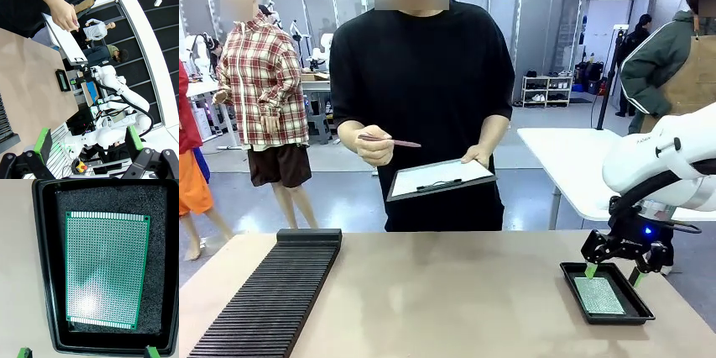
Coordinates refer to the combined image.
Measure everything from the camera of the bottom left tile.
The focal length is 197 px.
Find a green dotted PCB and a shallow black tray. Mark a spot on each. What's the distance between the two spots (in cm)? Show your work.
Green dotted PCB: pixel (106, 269), depth ≈ 19.6 cm
Shallow black tray: pixel (47, 270), depth ≈ 19.3 cm
Difference across the image ≈ 5.9 cm
Depth difference = 19.6 - 19.3 = 0.3 cm
Total distance = sqrt(difference across the image^2 + depth difference^2) = sqrt(5.9^2 + 0.3^2) = 5.9 cm
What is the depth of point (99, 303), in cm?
21.2
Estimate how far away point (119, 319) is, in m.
0.214
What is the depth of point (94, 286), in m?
0.206
